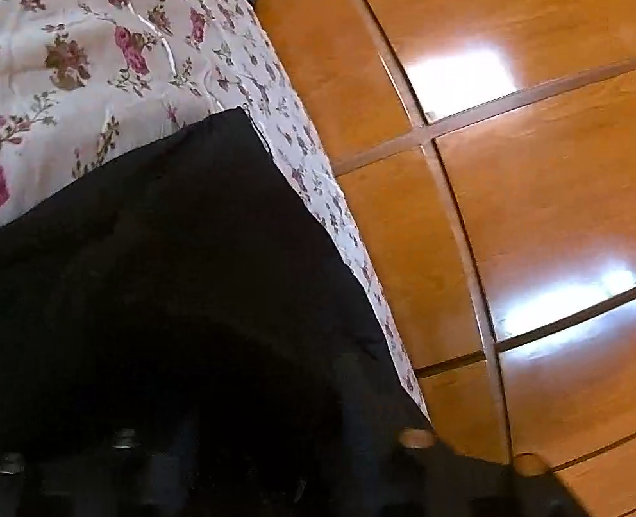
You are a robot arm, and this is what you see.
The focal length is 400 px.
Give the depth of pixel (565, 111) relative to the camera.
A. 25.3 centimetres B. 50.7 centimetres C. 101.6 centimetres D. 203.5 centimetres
B.
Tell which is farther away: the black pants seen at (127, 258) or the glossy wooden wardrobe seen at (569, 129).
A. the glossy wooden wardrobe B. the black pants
A.
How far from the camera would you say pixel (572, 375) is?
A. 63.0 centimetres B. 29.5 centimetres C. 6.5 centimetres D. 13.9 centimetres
A.
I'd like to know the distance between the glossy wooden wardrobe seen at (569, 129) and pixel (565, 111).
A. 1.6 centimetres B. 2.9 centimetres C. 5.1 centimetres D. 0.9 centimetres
B.
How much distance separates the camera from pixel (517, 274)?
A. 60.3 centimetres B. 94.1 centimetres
A.
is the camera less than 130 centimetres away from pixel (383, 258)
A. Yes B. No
A.
